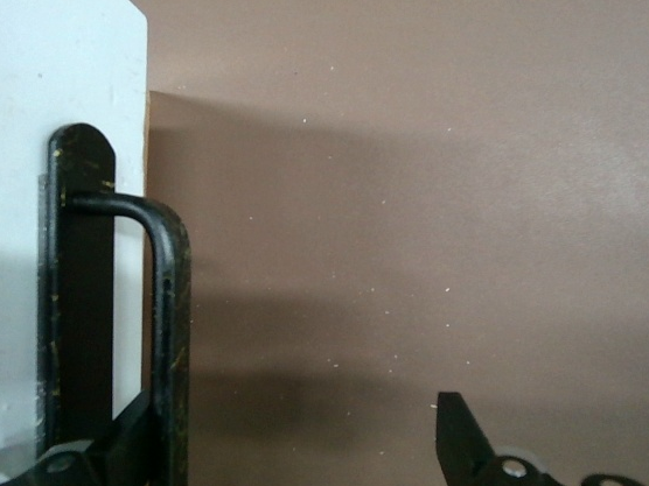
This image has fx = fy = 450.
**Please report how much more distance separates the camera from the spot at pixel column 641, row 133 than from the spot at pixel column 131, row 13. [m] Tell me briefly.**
The spot at pixel column 641, row 133 sits 0.077m further back.

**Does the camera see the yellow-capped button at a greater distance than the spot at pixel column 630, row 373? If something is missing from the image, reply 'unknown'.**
unknown

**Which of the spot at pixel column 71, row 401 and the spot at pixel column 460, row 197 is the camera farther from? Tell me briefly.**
The farther one is the spot at pixel column 460, row 197.

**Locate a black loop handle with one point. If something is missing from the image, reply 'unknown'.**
column 168, row 347

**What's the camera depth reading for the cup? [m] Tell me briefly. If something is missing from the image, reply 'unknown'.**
unknown

